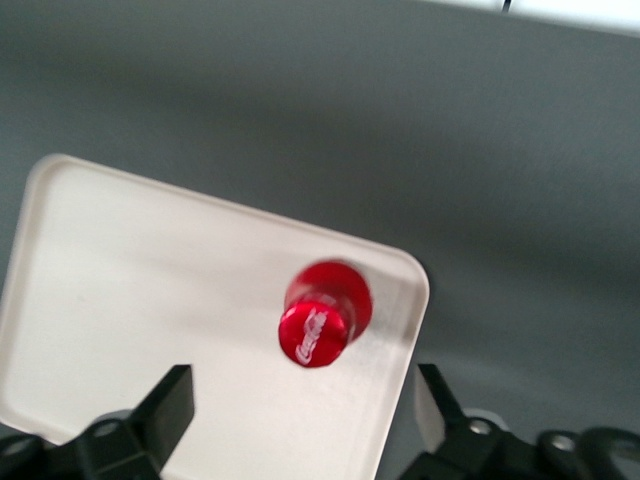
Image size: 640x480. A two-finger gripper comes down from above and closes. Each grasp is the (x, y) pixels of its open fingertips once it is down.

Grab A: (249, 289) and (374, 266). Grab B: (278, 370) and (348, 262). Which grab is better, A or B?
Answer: B

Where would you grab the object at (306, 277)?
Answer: [[284, 286], [367, 336]]

